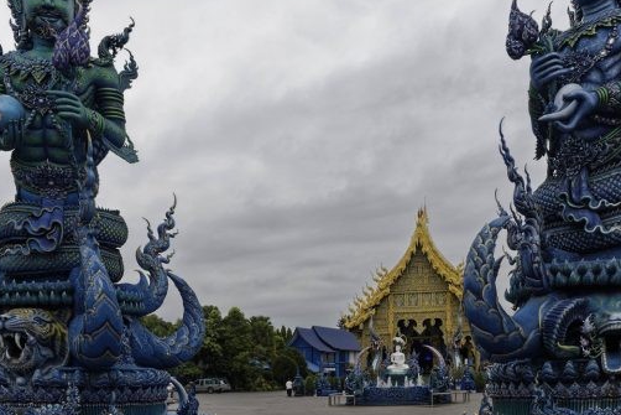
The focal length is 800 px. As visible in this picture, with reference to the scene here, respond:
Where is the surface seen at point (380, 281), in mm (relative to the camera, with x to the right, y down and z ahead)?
(2973, 3139, 34135)

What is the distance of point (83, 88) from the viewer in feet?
46.6

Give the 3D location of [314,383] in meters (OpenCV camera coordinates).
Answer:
(0.21, 7.76, 35.99)

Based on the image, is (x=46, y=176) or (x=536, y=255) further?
(x=46, y=176)

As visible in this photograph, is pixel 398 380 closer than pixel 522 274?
No

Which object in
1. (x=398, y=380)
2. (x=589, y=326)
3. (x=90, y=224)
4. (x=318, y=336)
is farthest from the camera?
(x=318, y=336)

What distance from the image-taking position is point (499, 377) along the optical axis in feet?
40.3

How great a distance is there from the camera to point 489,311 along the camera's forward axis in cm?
1113

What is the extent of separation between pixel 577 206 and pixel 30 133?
8950mm

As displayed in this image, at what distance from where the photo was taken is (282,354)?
45136mm

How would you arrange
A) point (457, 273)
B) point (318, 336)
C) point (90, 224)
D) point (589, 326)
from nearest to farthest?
point (589, 326) < point (90, 224) < point (457, 273) < point (318, 336)

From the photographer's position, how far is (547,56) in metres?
11.7

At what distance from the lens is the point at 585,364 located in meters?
11.2

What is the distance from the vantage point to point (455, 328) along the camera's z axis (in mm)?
33063

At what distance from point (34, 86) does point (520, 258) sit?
332 inches

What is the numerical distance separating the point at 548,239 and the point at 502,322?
1707 millimetres

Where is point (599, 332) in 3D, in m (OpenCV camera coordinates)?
(4.02, 1.74, 11.12)

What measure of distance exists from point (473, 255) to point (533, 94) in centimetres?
311

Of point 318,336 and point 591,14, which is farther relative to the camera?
point 318,336

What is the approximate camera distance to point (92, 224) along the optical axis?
13.4 metres

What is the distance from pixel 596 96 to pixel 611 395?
421cm

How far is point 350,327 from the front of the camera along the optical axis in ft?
114

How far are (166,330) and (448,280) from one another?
20242mm
